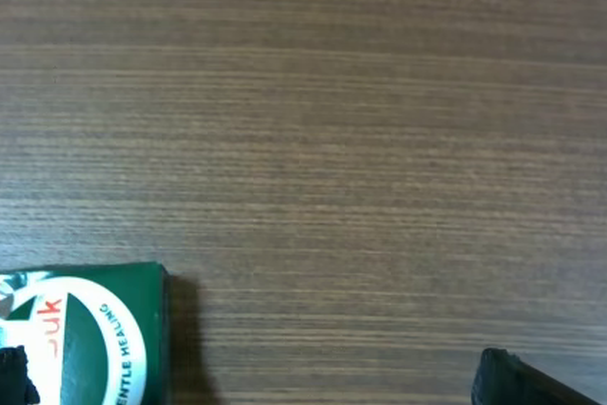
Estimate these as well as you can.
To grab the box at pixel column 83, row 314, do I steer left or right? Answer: Left, that's it.
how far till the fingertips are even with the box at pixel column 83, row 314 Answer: 3.8 cm ahead.
